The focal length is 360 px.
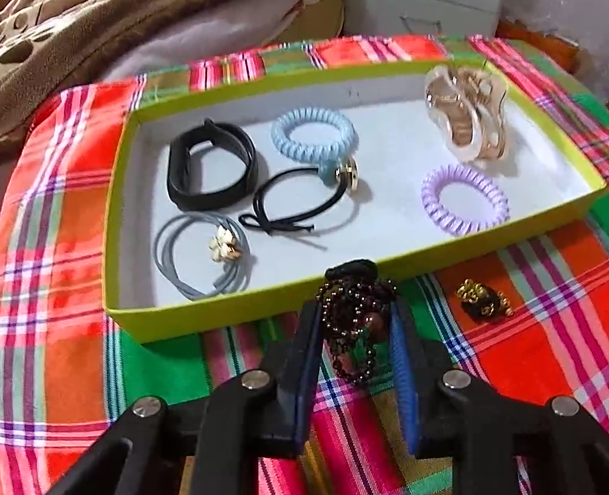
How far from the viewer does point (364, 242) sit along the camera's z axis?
0.185m

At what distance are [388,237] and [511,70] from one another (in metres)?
0.261

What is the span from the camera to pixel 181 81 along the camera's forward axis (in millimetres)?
280

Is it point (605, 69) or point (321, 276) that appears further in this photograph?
point (605, 69)

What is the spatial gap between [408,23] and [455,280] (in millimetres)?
817

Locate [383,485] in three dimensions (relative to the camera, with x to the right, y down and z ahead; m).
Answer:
(0.028, 0.098, 0.122)

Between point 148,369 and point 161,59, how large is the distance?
0.416m

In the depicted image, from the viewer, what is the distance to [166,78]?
0.924 feet

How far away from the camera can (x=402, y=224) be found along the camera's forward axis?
0.191m

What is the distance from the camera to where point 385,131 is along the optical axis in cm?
23.4

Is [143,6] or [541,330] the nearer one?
[541,330]

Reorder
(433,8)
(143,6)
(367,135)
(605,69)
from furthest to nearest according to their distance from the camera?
1. (605,69)
2. (433,8)
3. (143,6)
4. (367,135)

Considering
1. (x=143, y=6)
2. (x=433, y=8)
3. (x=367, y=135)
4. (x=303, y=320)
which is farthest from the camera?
(x=433, y=8)

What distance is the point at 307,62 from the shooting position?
0.934ft

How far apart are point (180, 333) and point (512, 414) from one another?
0.453 feet

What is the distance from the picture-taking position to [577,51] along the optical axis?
78.8 cm

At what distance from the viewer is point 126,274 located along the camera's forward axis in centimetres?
16.3

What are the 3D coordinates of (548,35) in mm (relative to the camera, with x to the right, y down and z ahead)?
(764, -675, 813)

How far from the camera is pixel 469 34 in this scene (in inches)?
27.47

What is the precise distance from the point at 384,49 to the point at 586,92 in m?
0.234

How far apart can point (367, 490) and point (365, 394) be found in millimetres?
43

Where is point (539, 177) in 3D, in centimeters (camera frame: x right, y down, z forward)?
(16.2, -4.7, 20.9)

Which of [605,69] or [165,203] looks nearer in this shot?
[165,203]
